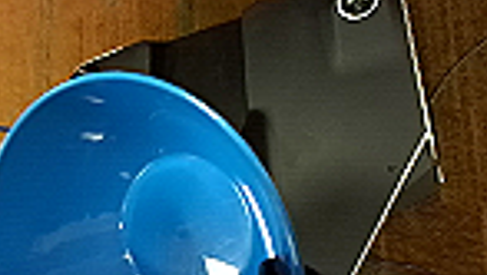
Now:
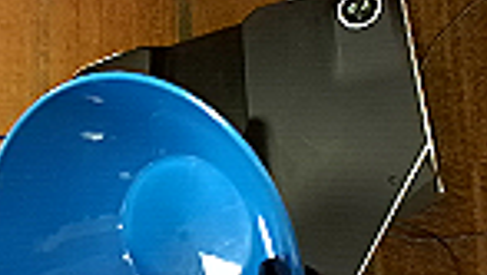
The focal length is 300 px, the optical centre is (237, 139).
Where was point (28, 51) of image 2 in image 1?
[29, 46]
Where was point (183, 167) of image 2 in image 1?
moved
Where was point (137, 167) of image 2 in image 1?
moved
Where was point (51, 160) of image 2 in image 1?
on the gripper
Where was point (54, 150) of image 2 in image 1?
on the gripper
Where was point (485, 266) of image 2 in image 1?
out of view
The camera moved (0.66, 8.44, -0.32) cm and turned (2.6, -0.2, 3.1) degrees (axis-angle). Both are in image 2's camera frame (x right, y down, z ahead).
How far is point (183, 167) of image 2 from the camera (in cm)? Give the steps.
Match in image 1: it moved, so can't triangulate
Depth ≈ 17.4 cm
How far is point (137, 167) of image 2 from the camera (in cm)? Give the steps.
Match in image 1: it moved, so can't triangulate
Depth ≈ 18.4 cm
